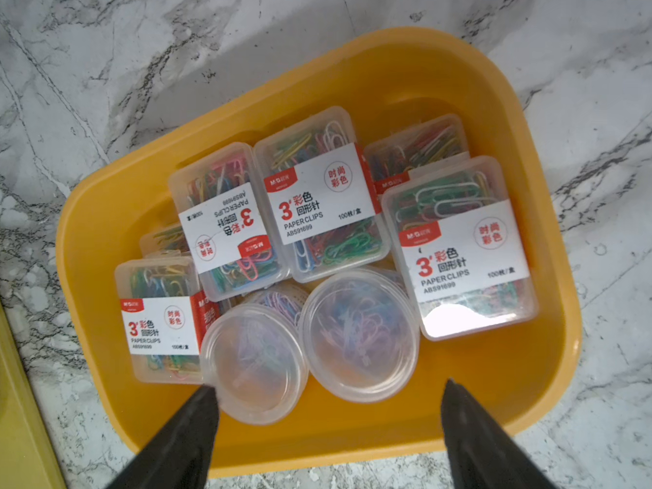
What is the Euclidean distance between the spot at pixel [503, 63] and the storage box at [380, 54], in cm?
8.6 cm
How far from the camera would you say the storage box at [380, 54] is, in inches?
5.2 in
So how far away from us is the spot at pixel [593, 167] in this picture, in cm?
16.8 cm
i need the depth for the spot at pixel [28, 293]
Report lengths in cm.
29.6 cm
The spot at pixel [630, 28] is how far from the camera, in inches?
6.1 in
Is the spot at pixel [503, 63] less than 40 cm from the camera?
yes
